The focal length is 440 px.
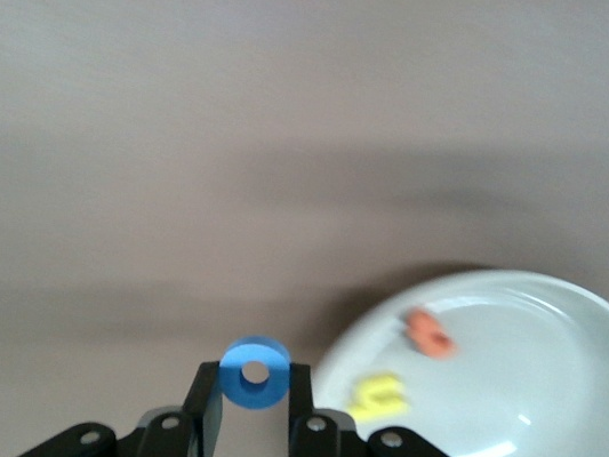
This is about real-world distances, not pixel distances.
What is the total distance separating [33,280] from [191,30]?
0.513 feet

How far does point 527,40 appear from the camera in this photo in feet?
0.71

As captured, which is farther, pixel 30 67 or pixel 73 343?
pixel 73 343

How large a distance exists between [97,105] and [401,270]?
178 millimetres

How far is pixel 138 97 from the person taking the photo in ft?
0.69

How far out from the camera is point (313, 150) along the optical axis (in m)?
0.22

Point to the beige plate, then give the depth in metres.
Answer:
(558, 410), 0.273 metres

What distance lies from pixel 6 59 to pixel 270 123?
12.8cm

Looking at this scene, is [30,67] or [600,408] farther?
[600,408]

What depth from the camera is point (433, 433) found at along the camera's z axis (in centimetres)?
27.2

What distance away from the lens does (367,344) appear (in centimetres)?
23.3

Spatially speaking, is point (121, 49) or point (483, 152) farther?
point (483, 152)

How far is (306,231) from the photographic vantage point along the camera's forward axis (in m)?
0.23

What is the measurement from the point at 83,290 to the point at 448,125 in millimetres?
211

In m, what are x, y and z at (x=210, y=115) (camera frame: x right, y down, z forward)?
(-0.046, -0.055, 0.216)

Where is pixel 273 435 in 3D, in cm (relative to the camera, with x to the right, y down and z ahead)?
(-1.9, 12.8, 27.0)

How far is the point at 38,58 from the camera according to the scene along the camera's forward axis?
20.3 cm

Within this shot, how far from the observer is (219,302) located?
24.3cm
